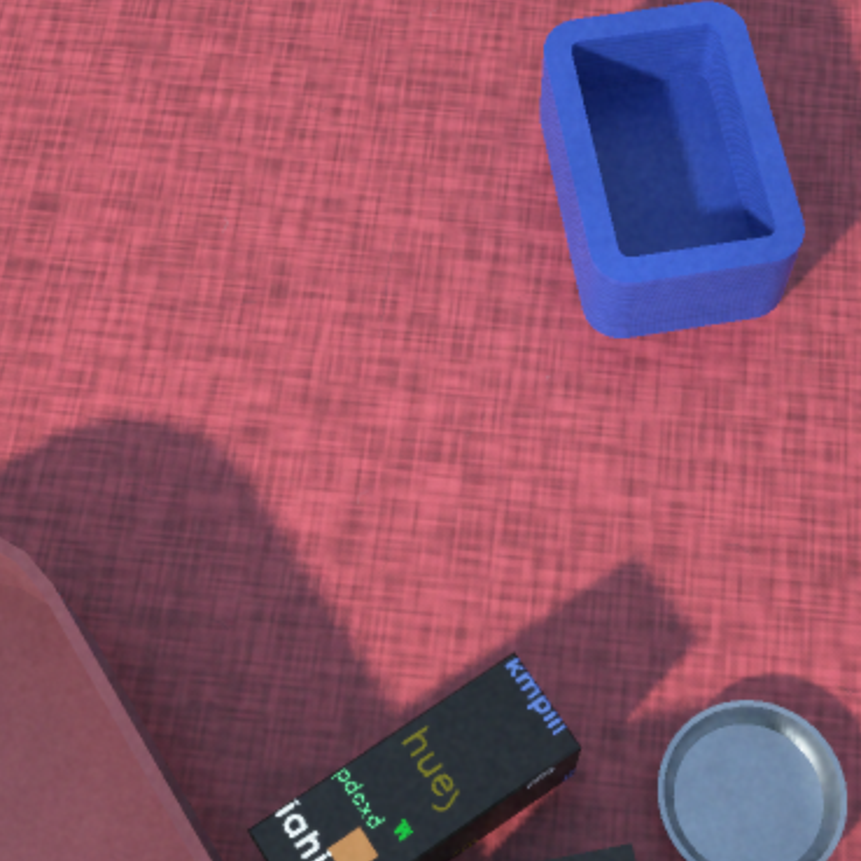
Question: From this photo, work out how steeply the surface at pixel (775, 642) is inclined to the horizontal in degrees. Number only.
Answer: 0

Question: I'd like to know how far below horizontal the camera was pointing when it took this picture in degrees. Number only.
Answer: 67

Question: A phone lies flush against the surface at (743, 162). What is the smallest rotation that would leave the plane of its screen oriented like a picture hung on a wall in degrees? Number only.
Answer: 1

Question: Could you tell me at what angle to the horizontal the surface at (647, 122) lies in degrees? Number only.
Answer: 0

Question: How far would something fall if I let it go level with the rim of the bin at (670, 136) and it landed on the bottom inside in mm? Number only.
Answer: 29

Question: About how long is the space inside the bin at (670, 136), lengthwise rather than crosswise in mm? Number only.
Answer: 81

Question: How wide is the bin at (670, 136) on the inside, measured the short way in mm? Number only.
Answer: 49

